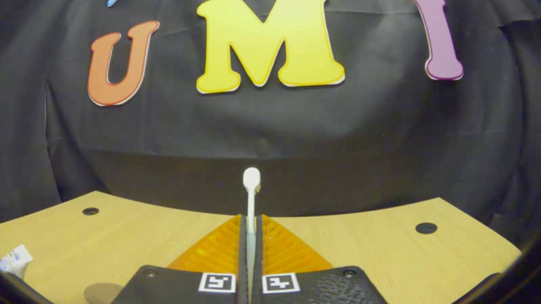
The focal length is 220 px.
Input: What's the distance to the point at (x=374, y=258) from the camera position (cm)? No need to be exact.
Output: 33 cm.
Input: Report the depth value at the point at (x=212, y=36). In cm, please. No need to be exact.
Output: 47 cm.
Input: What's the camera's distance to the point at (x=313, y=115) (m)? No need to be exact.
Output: 0.47 m.
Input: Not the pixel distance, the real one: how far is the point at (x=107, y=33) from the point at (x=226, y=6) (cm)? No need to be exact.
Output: 47 cm.
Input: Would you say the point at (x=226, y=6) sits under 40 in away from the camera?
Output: Yes.
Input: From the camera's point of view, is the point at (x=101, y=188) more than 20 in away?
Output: Yes.
